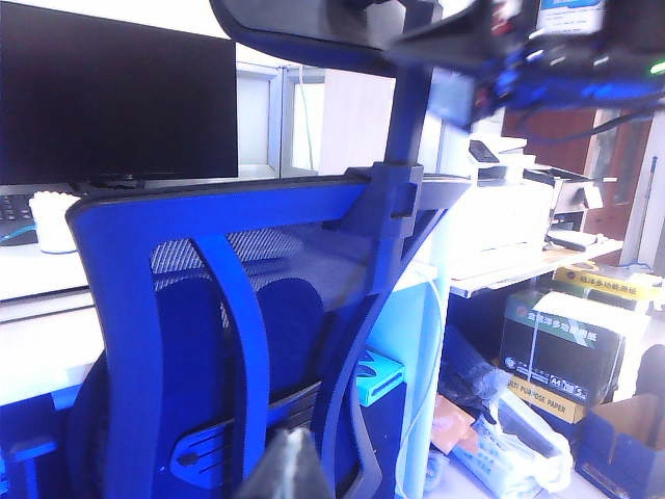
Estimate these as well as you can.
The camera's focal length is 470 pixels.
(1) How do the surface at column 105, row 85 and the surface at column 388, row 172 compare, which is closer to the camera?
Solution: The surface at column 388, row 172.
(2) What's the z-distance of the surface at column 434, row 299 from the camera? (Unit: centimeters)
Solution: About 107.1 centimetres.
(3) How far would I have to move to get from the surface at column 105, row 85 to the surface at column 434, row 299 in a straight line? (Unit: centimeters)
Solution: About 85.1 centimetres.
(4) Find the distance between the surface at column 517, row 361 and the camera. (Unit: centimeters)
Solution: About 162.7 centimetres.
(5) Distance of the surface at column 161, row 146 from the lens? (Unit: centimeters)
Solution: About 112.3 centimetres.
(6) Checking: how far is the surface at column 538, row 253 from my camera right now? (Unit: centimeters)
Solution: About 144.3 centimetres.
(7) please estimate depth for the surface at column 61, row 171
(Unit: centimeters)
Solution: About 99.3 centimetres.
(8) I want to know how far the surface at column 61, row 171 is from the surface at column 161, row 146. (Unit: centimeters)
Solution: About 22.1 centimetres.
